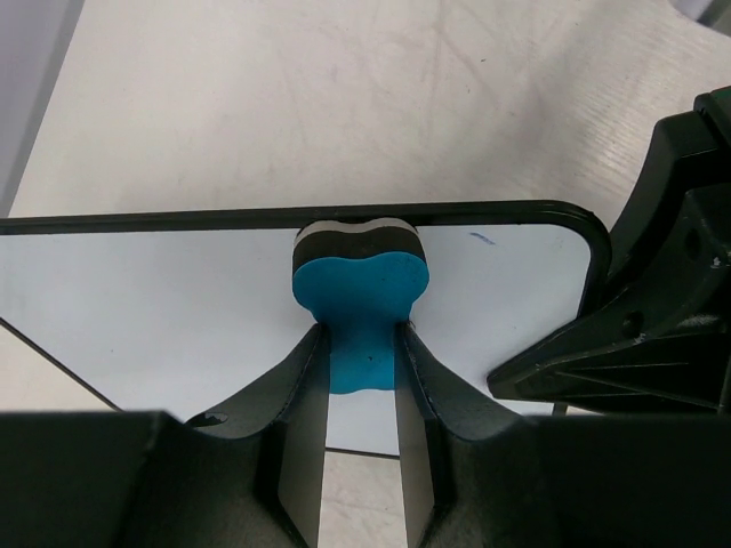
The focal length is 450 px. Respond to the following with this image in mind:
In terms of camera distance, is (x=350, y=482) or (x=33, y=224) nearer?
(x=33, y=224)

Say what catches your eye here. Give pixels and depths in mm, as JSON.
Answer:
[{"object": "blue eraser", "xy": [360, 268], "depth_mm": 125}, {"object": "whiteboard", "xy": [150, 297], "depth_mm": 208}]

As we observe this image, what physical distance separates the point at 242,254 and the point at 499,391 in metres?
0.122

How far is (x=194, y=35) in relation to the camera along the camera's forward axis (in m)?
0.322

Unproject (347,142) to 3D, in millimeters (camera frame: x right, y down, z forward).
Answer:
(-14, -93, 301)

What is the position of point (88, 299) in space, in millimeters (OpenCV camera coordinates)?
(-139, 9, 220)

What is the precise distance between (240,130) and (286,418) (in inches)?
11.46

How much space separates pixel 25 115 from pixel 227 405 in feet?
1.411

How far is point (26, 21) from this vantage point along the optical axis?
13.56 inches

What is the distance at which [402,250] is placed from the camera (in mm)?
123

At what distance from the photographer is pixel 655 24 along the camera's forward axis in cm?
24.5

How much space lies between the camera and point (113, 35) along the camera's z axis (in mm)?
342

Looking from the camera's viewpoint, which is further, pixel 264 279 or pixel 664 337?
pixel 264 279

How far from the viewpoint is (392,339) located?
14.2 cm

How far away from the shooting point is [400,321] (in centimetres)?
13.6

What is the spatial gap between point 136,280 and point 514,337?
6.47 inches

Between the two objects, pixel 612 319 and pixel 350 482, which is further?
pixel 350 482

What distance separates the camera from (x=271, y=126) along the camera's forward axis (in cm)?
31.4
